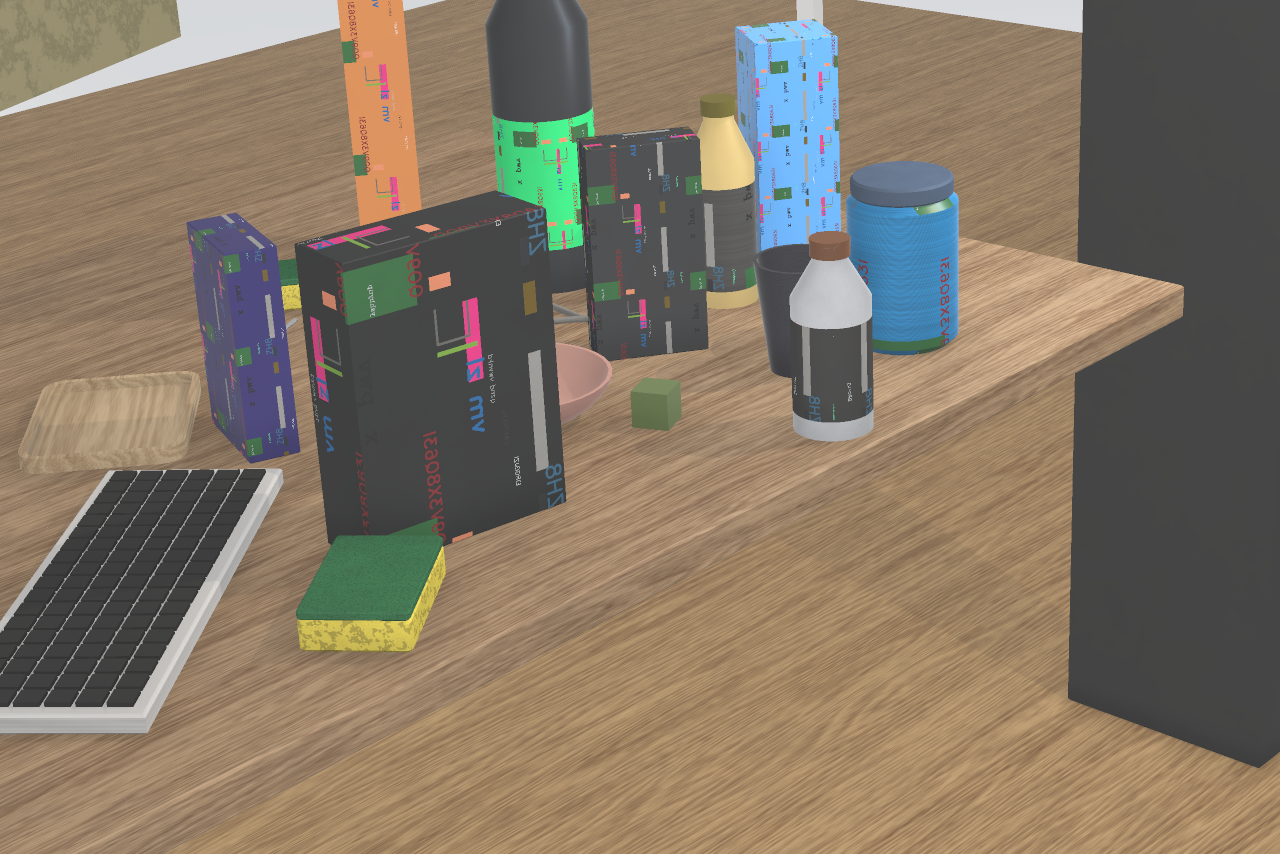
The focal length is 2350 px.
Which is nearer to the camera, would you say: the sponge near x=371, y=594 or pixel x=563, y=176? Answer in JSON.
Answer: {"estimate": "sponge near x=371, y=594"}
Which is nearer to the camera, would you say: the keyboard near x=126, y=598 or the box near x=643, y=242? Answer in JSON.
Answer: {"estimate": "keyboard"}
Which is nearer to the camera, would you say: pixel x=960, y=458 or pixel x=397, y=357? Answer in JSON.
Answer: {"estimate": "pixel x=397, y=357"}
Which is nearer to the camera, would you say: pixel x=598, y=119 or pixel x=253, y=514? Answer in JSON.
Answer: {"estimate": "pixel x=253, y=514"}
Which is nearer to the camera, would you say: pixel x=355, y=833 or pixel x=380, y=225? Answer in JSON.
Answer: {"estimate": "pixel x=380, y=225"}
